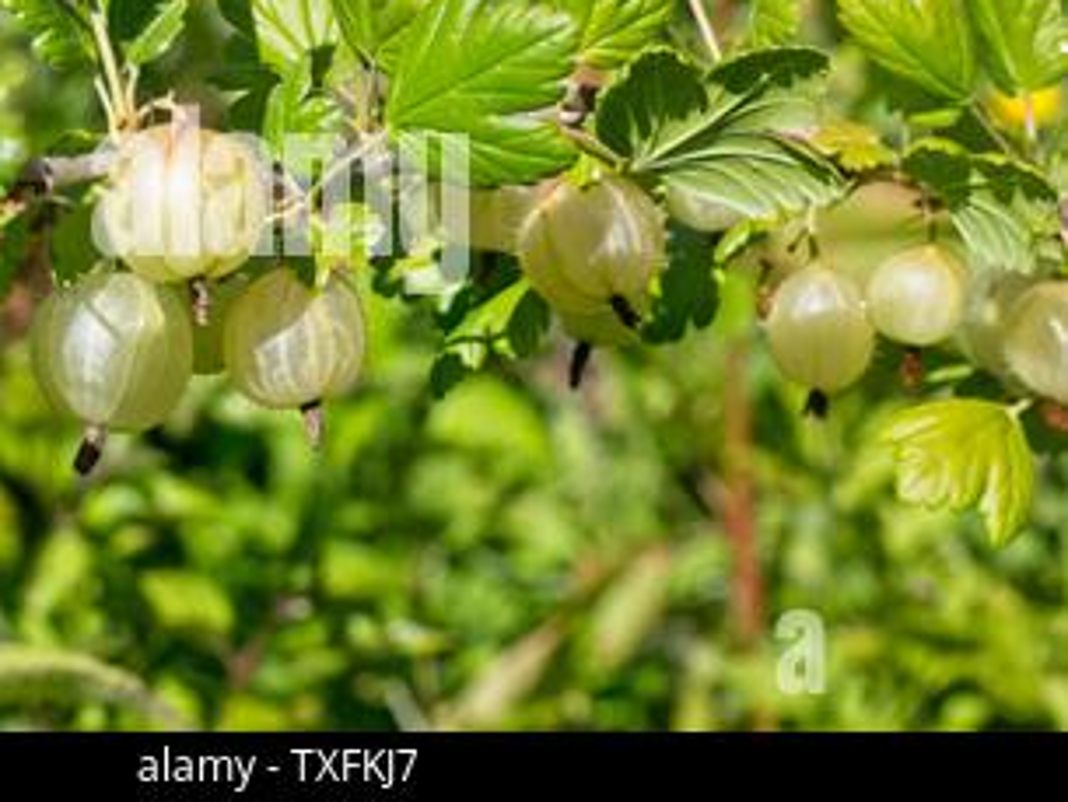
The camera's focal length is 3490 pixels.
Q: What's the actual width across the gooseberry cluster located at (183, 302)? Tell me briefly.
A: 3.3 centimetres
